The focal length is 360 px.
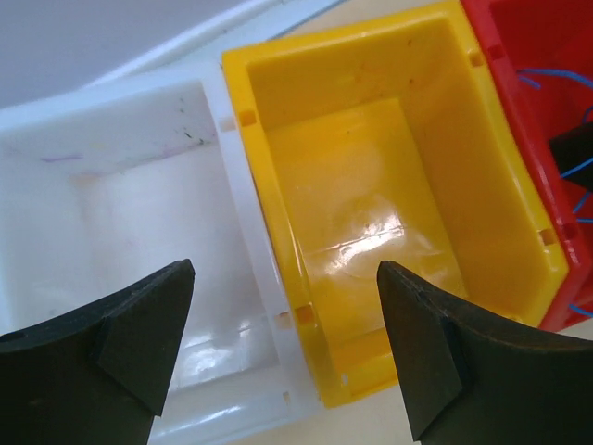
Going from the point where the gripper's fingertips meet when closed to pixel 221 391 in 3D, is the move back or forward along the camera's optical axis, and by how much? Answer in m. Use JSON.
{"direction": "forward", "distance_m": 0.044}

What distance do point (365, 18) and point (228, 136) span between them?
15.2 centimetres

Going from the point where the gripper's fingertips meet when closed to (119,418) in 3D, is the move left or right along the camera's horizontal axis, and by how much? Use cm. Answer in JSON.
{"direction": "left", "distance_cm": 4.0}

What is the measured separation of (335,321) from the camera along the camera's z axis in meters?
0.22

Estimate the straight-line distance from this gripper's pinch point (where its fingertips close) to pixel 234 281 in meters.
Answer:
0.08

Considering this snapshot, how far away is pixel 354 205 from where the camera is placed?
22.4 centimetres

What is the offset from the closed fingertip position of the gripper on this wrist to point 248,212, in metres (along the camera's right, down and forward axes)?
(-0.016, -0.023, 0.007)

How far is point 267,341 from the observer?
0.21 metres

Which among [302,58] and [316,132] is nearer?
[302,58]

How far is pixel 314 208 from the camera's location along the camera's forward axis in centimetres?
22.3

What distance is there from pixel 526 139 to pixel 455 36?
57 millimetres

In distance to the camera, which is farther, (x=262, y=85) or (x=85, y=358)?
(x=262, y=85)

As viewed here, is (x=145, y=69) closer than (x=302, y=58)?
No

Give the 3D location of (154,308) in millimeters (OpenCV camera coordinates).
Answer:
(-46, 25, 113)

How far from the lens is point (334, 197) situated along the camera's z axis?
0.22 meters

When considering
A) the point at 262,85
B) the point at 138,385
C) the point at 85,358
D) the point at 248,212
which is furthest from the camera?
the point at 262,85

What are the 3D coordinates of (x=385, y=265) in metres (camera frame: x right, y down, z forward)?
(0.036, 0.016, 0.149)

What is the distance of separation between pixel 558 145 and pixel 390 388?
0.17 meters

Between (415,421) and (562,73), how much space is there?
245mm

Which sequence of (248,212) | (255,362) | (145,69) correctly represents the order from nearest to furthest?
(248,212)
(255,362)
(145,69)

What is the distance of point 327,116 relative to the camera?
0.745 ft

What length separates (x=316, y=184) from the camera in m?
0.22

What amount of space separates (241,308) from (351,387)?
84 mm

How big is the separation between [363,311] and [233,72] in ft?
0.49

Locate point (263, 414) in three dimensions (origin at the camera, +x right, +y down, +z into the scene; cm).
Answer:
(-1.6, 8.6, 16.5)

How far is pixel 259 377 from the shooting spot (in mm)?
197

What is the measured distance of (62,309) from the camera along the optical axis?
197 mm
